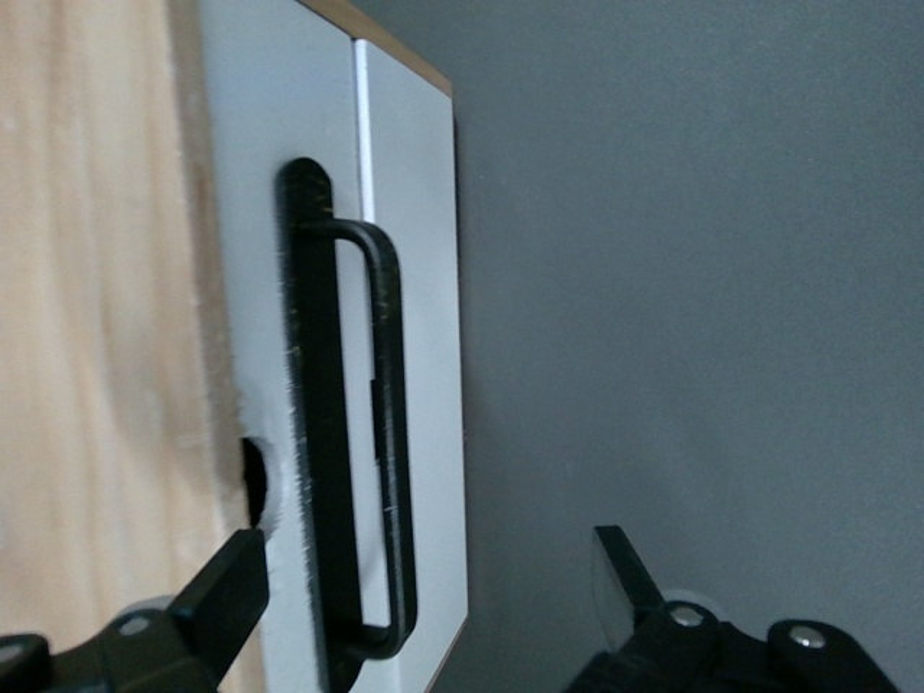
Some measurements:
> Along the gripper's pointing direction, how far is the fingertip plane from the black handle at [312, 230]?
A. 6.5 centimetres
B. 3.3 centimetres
B
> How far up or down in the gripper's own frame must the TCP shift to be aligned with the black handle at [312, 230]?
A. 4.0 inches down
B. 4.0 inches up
B
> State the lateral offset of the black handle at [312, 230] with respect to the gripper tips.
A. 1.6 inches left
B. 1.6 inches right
A
